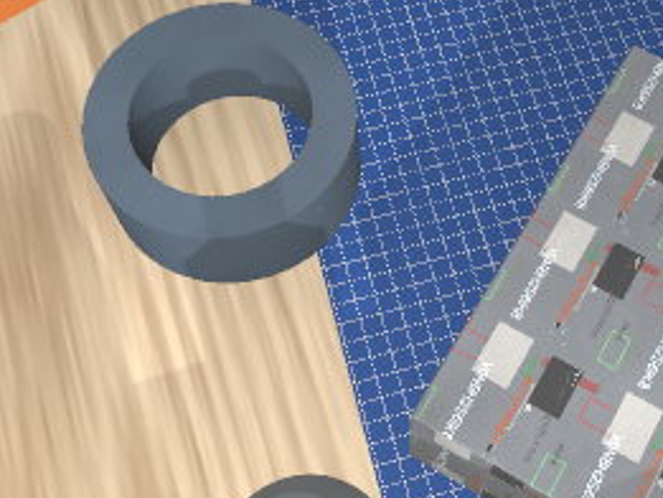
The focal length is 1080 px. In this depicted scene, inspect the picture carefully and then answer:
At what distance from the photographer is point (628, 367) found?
38.5 cm

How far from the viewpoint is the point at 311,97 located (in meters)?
0.454

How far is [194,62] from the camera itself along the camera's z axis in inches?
18.90

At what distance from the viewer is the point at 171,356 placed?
1.525 ft

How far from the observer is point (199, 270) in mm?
464

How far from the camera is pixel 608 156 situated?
0.419 m

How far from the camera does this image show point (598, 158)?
0.419m

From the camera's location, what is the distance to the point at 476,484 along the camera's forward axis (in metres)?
0.417

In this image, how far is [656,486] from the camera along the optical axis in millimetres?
368
